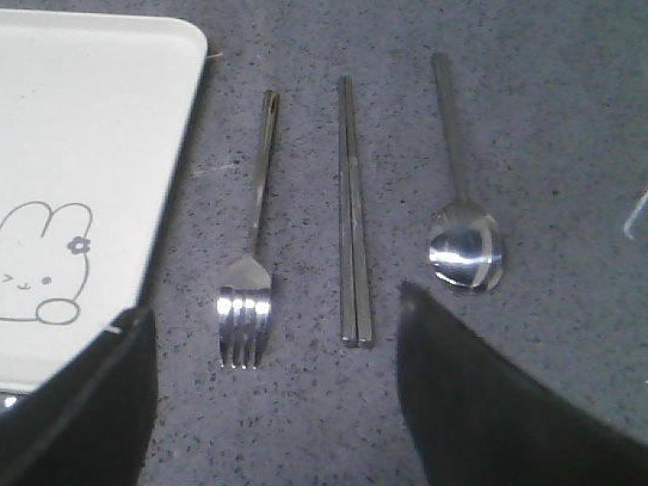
how far do the fingers have to go forward to get to the fork near [246, 285]
No need to be exact. Spell it out.
Answer: Fifteen centimetres
does the slim handle near [440, 62] fall within 20 centimetres of gripper tips
Answer: No
how far in front of the tool tip is the spoon near [467, 244], along the approach
No need to be exact. Spell it out.
Answer: Seventeen centimetres
fingers to the tray near [37, 122] how far
No need to be exact. Spell it out.
Answer: Thirty centimetres
how far left-right is the spoon near [467, 244] relative to the hand
No need to be exact. Spell it out.
Answer: Ten centimetres to the right
gripper axis vs the fork near [246, 285]: inside 3.6 centimetres?
Answer: No
